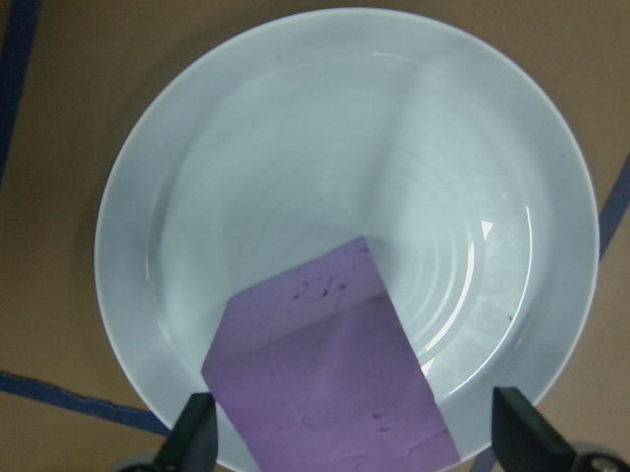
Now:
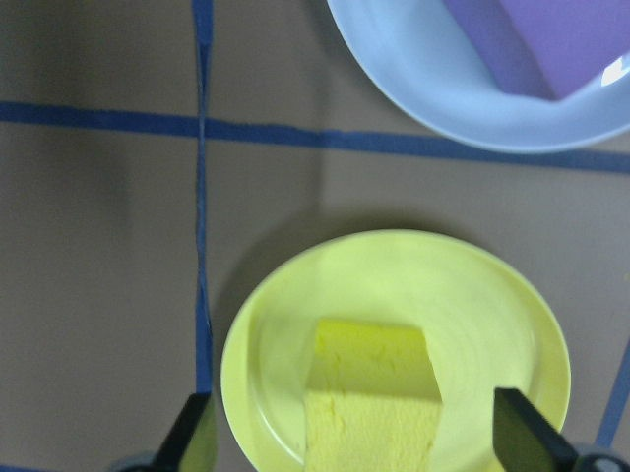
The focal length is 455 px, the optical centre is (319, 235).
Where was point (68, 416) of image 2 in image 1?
out of view
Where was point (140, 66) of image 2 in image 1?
out of view
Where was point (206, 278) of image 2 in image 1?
out of view
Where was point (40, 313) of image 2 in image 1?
out of view
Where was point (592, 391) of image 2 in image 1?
out of view
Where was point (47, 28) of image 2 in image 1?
out of view
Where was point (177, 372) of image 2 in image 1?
out of view
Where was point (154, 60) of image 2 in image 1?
out of view
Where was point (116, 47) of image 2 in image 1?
out of view
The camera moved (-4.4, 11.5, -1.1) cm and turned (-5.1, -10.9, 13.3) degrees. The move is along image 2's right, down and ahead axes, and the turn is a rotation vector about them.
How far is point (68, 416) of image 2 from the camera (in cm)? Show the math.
In image 1: out of view, so can't triangulate
Depth ≈ 29.7 cm
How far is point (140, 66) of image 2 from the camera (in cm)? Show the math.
In image 1: out of view, so can't triangulate
Depth ≈ 22.4 cm
